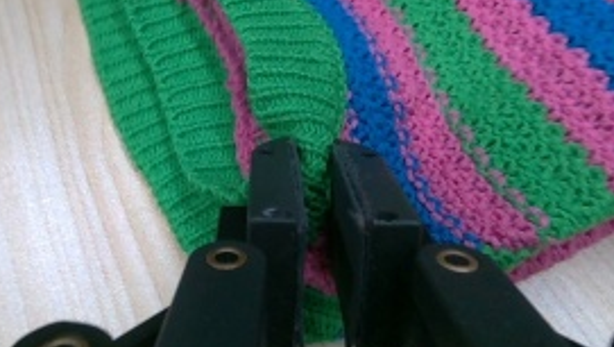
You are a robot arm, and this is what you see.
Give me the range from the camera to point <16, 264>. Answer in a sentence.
The camera sees point <16, 264> at a depth of 11.7 centimeters.
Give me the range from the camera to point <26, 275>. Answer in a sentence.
The camera sees point <26, 275> at a depth of 11.6 centimeters.
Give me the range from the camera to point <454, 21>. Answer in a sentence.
The camera sees point <454, 21> at a depth of 10.7 centimeters.
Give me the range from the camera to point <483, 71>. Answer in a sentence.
The camera sees point <483, 71> at a depth of 10.0 centimeters.
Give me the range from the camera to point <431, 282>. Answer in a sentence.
The camera sees point <431, 282> at a depth of 6.6 centimeters.
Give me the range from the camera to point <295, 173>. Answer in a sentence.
The camera sees point <295, 173> at a depth of 8.4 centimeters.
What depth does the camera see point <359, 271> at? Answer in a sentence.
Point <359, 271> is at a depth of 7.4 centimeters.
